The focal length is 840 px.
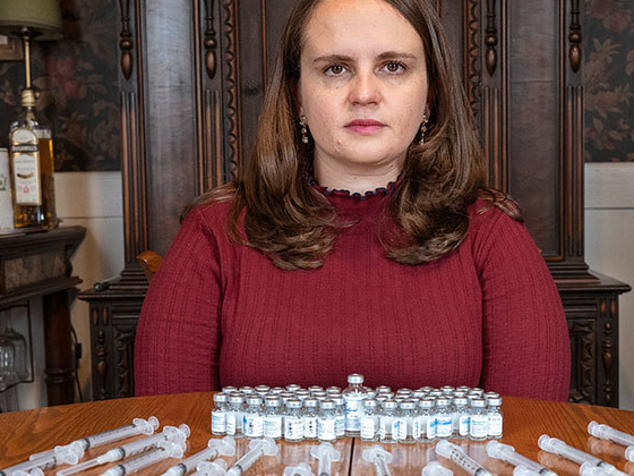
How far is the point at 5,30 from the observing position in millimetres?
2690

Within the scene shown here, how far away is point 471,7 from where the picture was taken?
2443 millimetres

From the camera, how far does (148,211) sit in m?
2.54

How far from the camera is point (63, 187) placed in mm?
2911

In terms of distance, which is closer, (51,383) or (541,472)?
(541,472)

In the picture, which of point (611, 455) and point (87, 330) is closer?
point (611, 455)

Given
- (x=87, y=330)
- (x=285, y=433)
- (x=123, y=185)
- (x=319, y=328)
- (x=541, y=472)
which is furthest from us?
(x=87, y=330)

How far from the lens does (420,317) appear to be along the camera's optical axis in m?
1.41

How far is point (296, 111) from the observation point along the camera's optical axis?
162 cm

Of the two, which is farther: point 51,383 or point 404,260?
point 51,383

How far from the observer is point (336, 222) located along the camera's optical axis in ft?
4.94

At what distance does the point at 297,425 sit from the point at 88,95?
7.12ft

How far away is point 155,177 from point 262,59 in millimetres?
464

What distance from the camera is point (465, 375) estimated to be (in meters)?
1.43

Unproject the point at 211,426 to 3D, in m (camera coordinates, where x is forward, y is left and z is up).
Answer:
(1.01, 0.13, -0.23)

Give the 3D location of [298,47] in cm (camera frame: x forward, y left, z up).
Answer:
(153, 3, 34)

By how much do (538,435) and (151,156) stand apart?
5.96ft

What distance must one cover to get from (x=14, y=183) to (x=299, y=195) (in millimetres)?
1415

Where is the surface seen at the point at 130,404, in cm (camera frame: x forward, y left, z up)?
(113, 25, -22)

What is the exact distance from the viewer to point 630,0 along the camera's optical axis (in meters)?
2.68

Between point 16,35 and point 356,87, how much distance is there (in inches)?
67.0

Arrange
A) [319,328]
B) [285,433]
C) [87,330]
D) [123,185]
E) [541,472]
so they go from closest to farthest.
[541,472]
[285,433]
[319,328]
[123,185]
[87,330]

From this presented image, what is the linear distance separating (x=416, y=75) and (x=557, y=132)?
1153 millimetres
